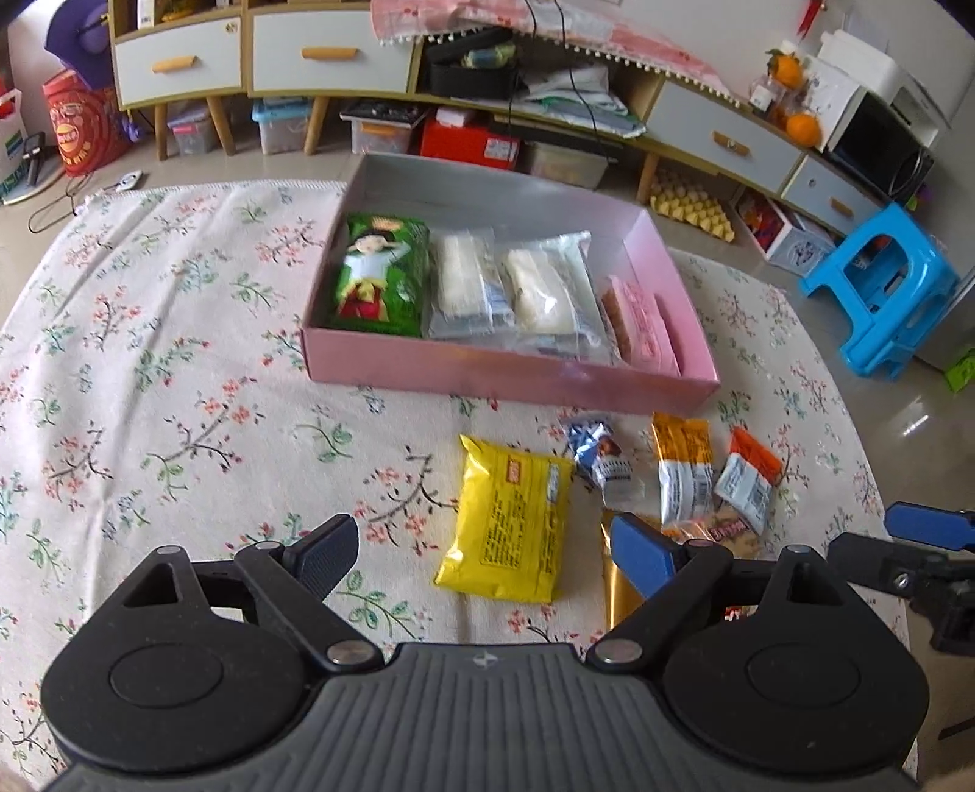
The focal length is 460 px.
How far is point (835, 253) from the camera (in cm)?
99.6
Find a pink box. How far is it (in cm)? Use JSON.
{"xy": [451, 196], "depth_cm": 34.7}
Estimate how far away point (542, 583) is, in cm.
19.8
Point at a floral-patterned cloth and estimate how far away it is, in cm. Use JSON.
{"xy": [164, 410], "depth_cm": 21.3}
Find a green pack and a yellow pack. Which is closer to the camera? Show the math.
Green pack: pixel (381, 287), depth ≈ 23.1 cm
Yellow pack: pixel (506, 551), depth ≈ 20.1 cm
Depths: 20.1 < 23.1
Closer to the camera: yellow pack
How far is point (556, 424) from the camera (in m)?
0.27
